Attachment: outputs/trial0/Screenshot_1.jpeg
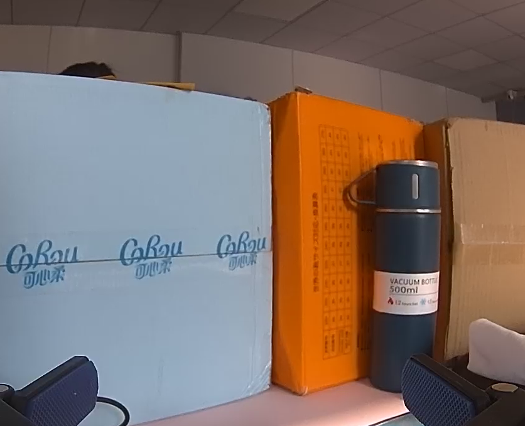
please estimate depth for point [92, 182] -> approximately 32.3 cm
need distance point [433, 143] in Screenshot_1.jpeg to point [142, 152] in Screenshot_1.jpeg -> approximately 32.3 cm
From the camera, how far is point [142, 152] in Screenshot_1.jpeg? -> approximately 34.9 cm
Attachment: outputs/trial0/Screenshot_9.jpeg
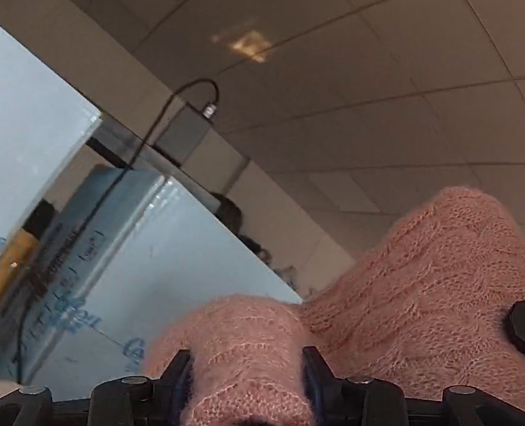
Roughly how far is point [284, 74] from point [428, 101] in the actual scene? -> approximately 101.6 cm
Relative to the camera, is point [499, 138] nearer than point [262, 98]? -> yep
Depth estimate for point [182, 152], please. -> approximately 47.4 cm
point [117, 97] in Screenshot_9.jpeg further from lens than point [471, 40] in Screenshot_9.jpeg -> yep
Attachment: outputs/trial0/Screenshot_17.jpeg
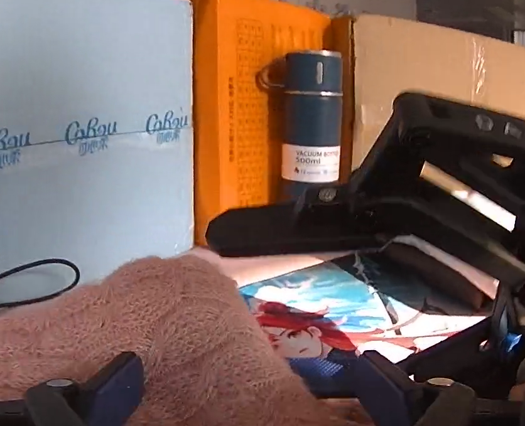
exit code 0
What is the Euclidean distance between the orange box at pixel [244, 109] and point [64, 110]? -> approximately 19.5 cm
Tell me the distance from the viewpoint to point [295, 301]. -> approximately 38.5 cm
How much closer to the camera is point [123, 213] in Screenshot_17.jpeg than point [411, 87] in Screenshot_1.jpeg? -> 474.4 cm
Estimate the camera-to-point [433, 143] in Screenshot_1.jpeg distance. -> approximately 50.0 cm
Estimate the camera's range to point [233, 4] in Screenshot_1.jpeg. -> approximately 347.5 cm
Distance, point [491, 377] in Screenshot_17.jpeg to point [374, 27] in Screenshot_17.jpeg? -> approximately 47.9 cm
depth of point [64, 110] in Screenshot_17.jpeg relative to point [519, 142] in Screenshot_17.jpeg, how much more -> approximately 25.7 cm
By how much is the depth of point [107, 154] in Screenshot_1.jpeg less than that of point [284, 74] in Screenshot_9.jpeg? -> 271.9 cm
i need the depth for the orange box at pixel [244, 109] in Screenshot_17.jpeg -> approximately 49.2 cm
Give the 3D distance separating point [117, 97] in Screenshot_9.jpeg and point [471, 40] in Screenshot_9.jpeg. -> approximately 300.0 cm
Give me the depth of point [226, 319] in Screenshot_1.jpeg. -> approximately 39.2 cm
